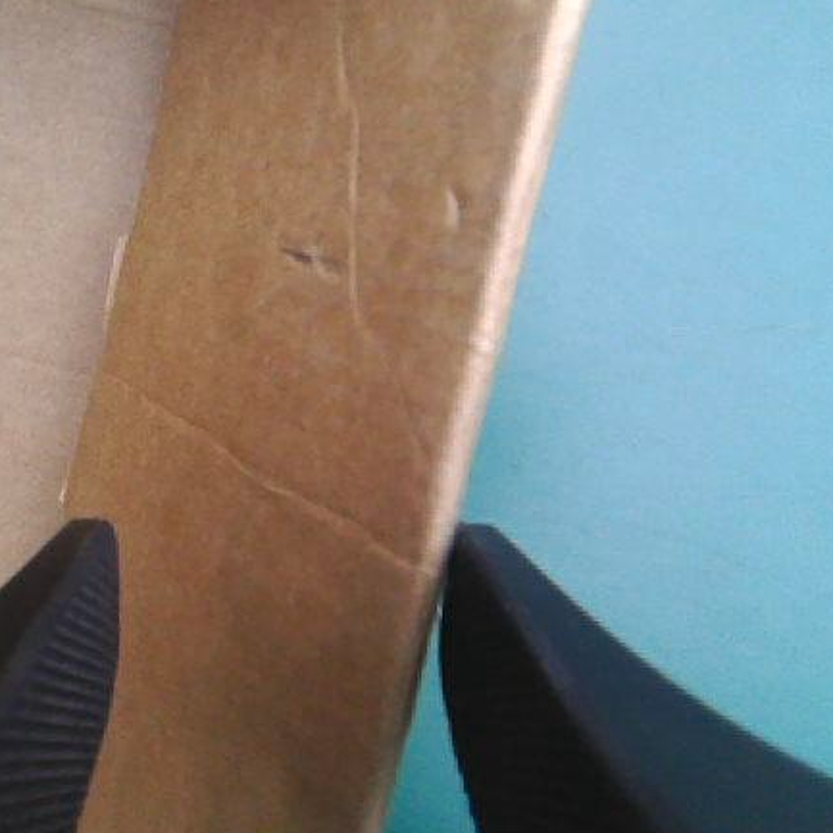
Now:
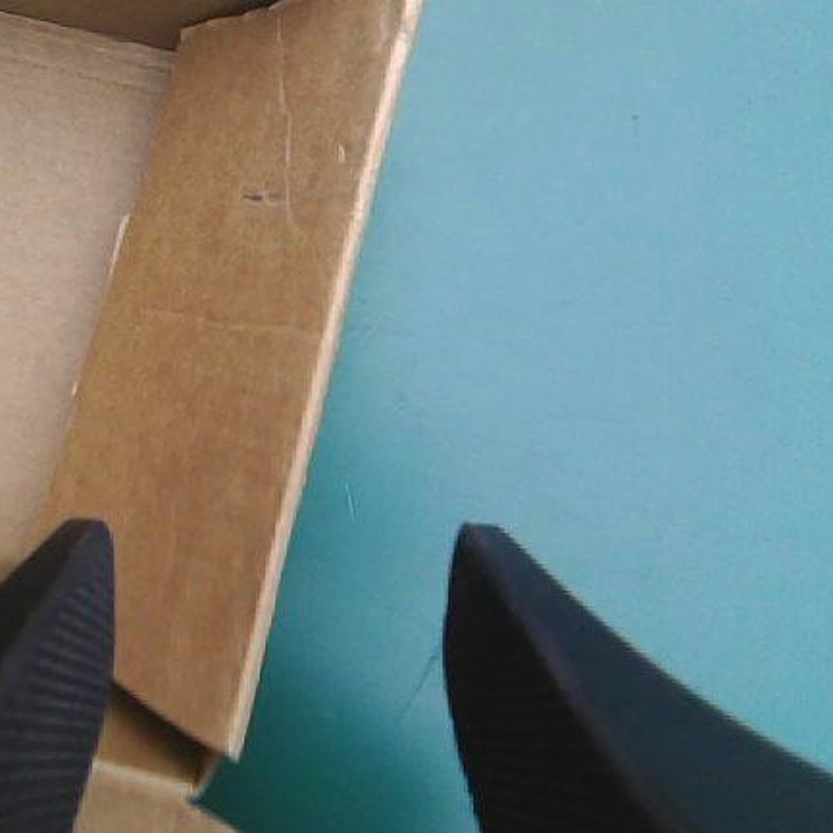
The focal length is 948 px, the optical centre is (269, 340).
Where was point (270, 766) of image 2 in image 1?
out of view
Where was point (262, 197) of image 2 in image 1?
[312, 258]
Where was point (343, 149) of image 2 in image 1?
[454, 200]
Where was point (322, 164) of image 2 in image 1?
[412, 223]
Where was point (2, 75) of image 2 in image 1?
out of view
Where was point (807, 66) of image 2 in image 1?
out of view
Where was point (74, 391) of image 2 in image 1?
[47, 462]
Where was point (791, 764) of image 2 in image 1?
on the gripper
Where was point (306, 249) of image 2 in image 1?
[387, 383]
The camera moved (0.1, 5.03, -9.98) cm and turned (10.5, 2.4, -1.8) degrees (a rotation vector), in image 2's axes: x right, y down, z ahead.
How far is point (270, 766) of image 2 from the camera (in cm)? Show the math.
In image 1: out of view, so can't triangulate
Depth ≈ 29.8 cm
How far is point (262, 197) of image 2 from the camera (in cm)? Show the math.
In image 1: (312, 258)
Lens distortion: small
With the camera's turn undone = (312, 258) rotated by (-10.5, -2.4, 1.8) degrees = (272, 433)
Shift in y = 433 - 197 = 236 px
Pixels from centre = 433 - 340 = 93 px
Depth = (focal length · move down - pixels from centre · move ahead) / shift = (948 · 5.03 - 93 · (-9.98)) / 236 = (4768.44 - (-928.14)) / 236 = 5696.58 / 236 = 24.1 cm
